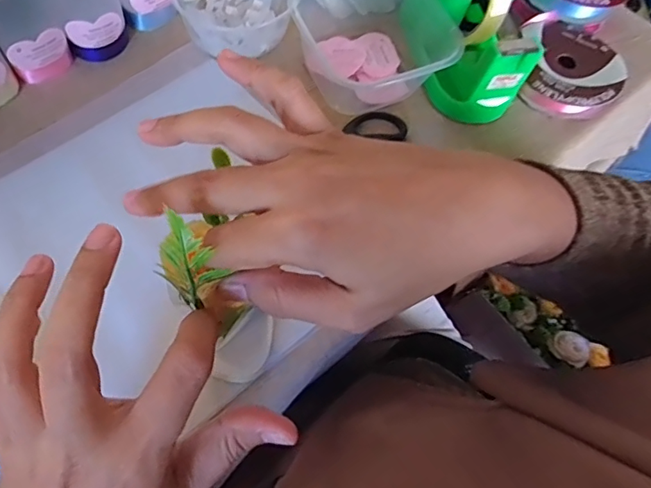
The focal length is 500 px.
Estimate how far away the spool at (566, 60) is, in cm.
44.3
